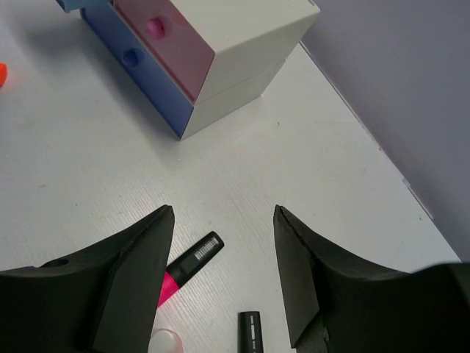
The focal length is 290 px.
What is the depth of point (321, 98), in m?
0.526
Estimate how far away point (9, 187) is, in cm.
29.3
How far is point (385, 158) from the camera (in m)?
0.529
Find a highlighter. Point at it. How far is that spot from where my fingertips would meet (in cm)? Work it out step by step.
Where the fingertips would meet: at (223, 213), depth ~ 14.9 cm
Highlighter: at (181, 270), depth ~ 31.0 cm
Ahead = object depth - fingertip depth = 31.0 - 14.9 = 16.1 cm
Right of the fingertips ~ -5.1 cm
Down from the fingertips ~ 8.0 cm
Straight-line distance = sqrt(ahead**2 + right**2 + down**2) = sqrt(16.1**2 + (-5.1)**2 + 8.0**2) = 18.7 cm
